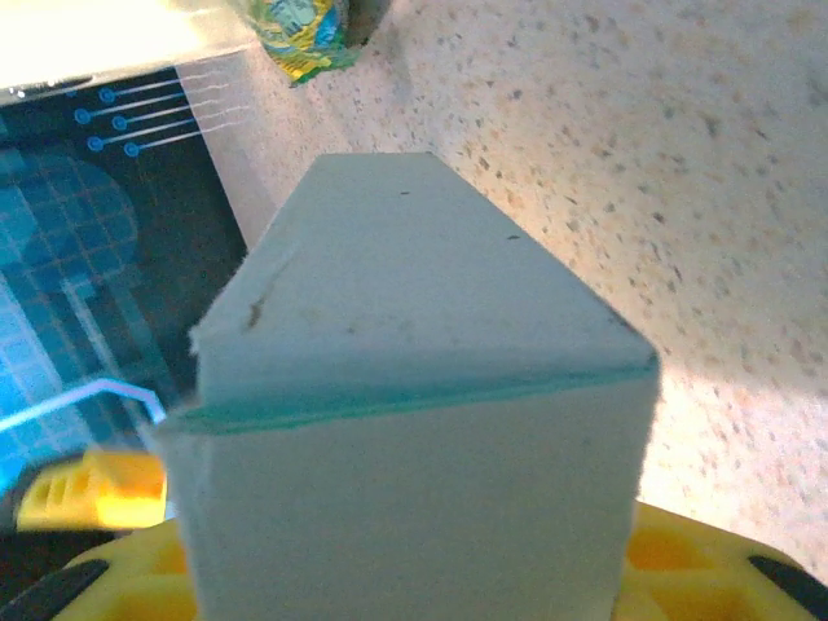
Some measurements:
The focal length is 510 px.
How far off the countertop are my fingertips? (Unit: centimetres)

7.5 cm.

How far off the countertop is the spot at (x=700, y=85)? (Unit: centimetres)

0.0 cm.

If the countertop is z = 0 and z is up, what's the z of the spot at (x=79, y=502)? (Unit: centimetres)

16.5 cm.

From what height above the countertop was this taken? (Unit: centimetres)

9.7 cm.

